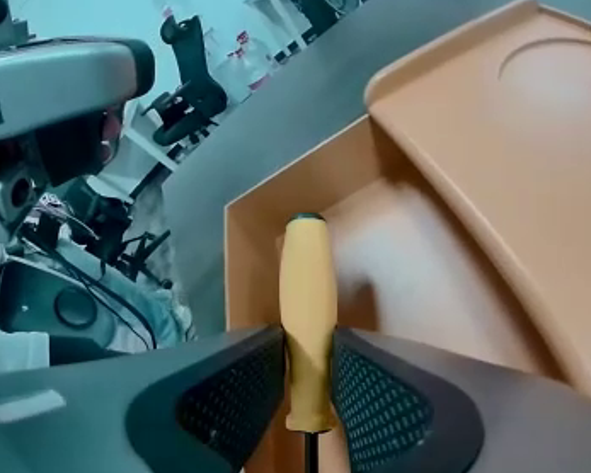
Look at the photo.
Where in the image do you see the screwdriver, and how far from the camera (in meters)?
307,305, 0.093 m

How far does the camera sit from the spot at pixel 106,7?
About 1.396 m

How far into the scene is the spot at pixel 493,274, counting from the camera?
About 0.111 m

